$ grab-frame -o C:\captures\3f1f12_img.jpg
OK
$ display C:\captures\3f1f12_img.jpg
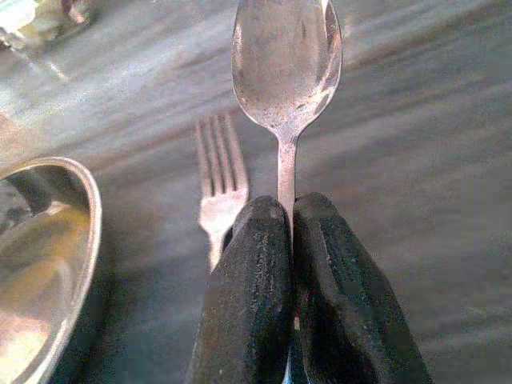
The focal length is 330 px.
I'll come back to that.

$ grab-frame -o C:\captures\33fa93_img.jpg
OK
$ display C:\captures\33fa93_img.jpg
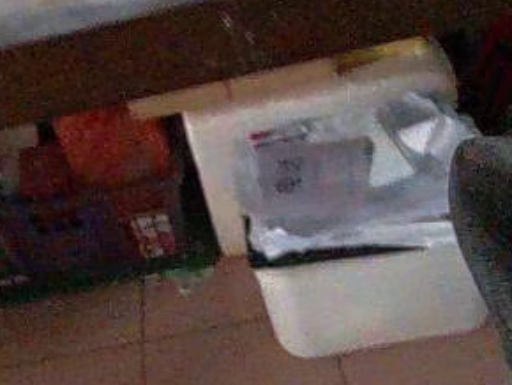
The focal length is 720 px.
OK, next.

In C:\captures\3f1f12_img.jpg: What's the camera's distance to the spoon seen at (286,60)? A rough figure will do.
Estimated at 112 millimeters.

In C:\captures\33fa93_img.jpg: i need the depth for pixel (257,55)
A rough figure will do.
Somewhere near 450 millimeters.

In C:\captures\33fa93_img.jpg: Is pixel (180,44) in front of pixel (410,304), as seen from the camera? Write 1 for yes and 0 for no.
1

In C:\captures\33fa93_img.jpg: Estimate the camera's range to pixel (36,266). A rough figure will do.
The depth is 1145 millimeters.

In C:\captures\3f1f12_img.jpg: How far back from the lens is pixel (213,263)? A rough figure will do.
Its depth is about 112 millimeters.

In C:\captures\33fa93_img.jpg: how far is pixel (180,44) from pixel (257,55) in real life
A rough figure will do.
About 52 millimeters, straight-line.

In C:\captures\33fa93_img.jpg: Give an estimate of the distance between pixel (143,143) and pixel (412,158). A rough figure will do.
approx 383 millimeters

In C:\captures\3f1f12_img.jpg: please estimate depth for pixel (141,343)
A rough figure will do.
Depth: 108 millimeters.

